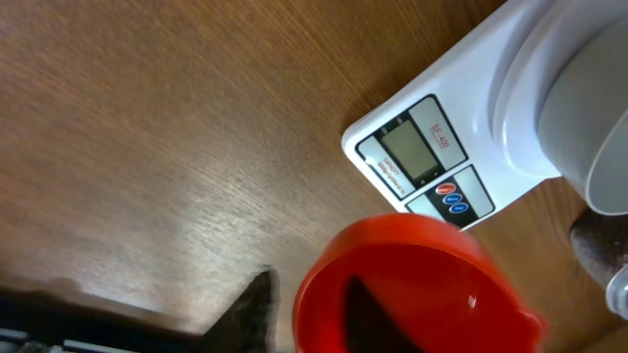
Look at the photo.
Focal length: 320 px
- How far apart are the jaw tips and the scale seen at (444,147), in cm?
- It measures 15.3 centimetres.
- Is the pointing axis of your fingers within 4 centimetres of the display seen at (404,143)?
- No.
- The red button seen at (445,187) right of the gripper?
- Yes.
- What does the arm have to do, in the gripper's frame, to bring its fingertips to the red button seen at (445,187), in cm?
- Move the gripper 9.9 centimetres right, 3.9 centimetres down and 13.9 centimetres forward.
